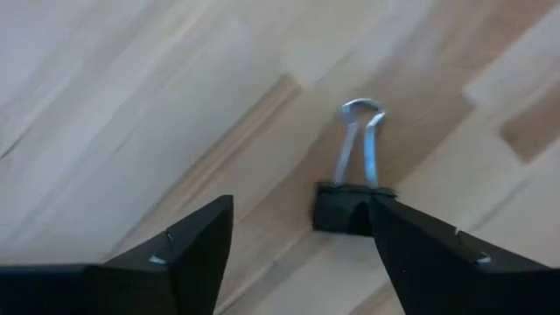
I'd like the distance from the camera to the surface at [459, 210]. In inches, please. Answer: Approx. 5.1 inches
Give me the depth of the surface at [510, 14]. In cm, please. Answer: Approx. 11.9 centimeters
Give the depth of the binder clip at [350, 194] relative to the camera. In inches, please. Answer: Approx. 4.9 inches
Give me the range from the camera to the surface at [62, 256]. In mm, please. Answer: Approx. 132 millimeters
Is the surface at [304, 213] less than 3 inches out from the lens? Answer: No
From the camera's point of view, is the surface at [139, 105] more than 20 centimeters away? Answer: No
